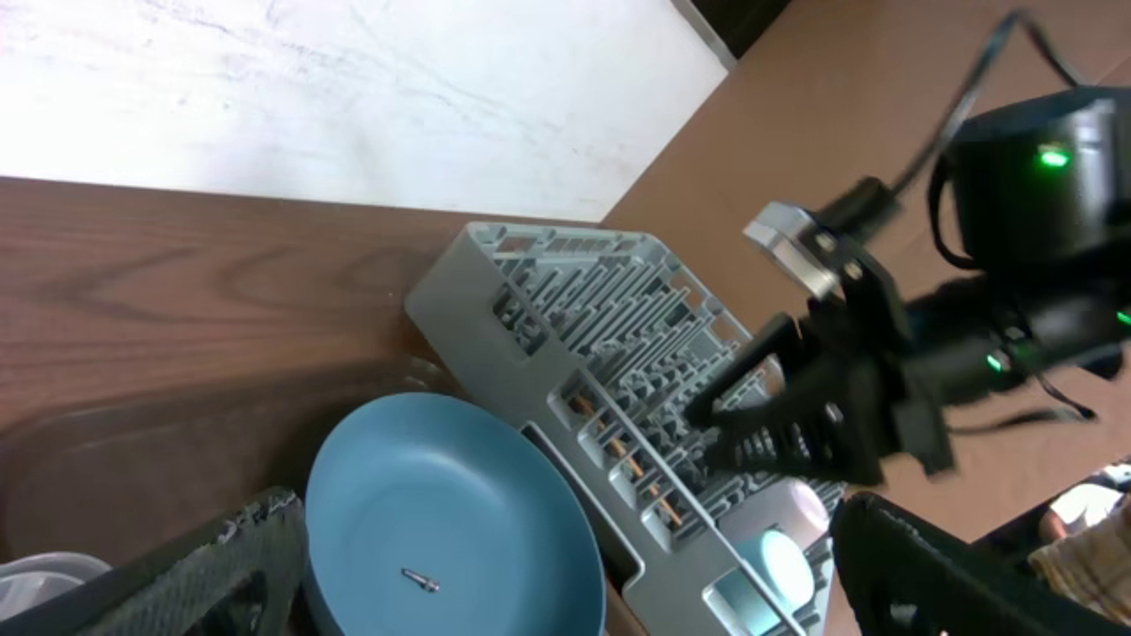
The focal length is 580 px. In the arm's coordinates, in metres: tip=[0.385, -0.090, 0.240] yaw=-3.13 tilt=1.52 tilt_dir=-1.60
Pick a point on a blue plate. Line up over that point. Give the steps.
Blue plate: at (442, 500)
Where the gripper would land: below the image
Error right in the image: about 0.070 m
Error up in the image: about 0.216 m
Image right, in the arm's axes = (cos(yaw), sin(yaw)) = (cos(-3.13), sin(-3.13)) = (-1.000, -0.012)
Image up, in the arm's axes = (-sin(yaw), cos(yaw)) = (0.012, -1.000)
Move = error right * image right + error up * image up = 0.070 * (-1.000, -0.012) + 0.216 * (0.012, -1.000) = (-0.067, -0.217) m
New position = tip + move = (0.385, -0.090) + (-0.067, -0.217) = (0.318, -0.307) m
Length of the move = sqrt((-0.067)^2 + (-0.217)^2) = 0.227 m
Lined up already (within 0.02 m)? 0.227 >= 0.02, so no
